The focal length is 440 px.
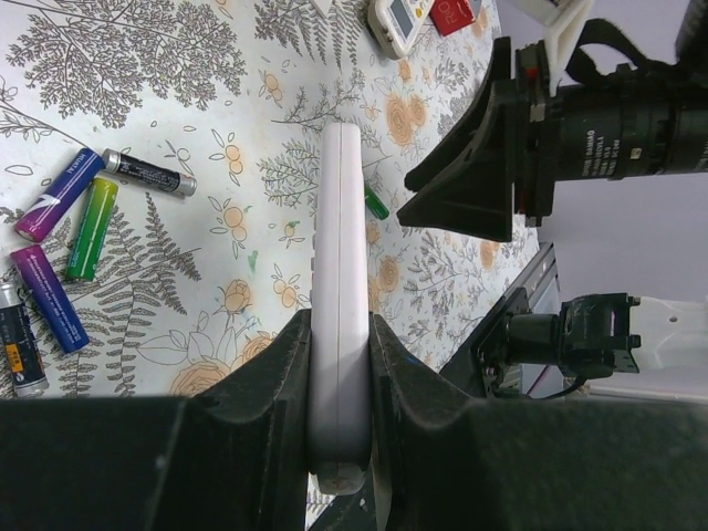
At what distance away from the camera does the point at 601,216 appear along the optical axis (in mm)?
705

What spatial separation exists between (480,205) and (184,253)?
7.23 inches

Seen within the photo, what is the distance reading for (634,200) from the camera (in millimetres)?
669

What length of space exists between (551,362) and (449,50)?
1.249 feet

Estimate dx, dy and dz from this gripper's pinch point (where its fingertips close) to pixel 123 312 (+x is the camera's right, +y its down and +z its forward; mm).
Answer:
(-97, 1, 42)

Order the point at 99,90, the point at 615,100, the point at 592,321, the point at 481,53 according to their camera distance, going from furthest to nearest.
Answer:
the point at 481,53 → the point at 592,321 → the point at 615,100 → the point at 99,90

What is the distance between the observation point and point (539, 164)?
0.244m

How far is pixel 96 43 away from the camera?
19.0 cm

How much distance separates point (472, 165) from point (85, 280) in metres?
0.215

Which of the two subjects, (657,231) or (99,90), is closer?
(99,90)

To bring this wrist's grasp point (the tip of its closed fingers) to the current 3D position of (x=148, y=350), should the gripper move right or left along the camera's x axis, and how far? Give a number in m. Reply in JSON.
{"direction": "left", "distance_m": 0.089}

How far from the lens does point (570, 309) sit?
19.46 inches

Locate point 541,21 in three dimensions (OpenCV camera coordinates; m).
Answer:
(0.097, -0.123, 0.212)

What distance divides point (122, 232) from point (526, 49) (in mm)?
231

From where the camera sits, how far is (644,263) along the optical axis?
2.280 ft

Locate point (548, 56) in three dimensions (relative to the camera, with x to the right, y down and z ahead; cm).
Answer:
(10.4, -10.9, 22.0)

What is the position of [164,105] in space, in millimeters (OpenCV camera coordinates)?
(-90, -81, 213)

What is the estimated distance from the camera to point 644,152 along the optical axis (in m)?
0.234

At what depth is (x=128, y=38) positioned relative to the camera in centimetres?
20.1

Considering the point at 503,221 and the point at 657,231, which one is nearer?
the point at 503,221

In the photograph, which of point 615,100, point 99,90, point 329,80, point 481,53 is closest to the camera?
point 99,90

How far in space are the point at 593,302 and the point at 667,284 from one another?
0.324 m

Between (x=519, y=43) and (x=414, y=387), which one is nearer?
(x=414, y=387)

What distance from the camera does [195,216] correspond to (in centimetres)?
22.3

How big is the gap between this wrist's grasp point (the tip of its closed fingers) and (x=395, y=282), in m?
0.222

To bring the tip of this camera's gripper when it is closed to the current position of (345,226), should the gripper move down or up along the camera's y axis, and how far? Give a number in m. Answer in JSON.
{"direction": "up", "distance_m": 0.032}

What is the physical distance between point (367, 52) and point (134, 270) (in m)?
0.269
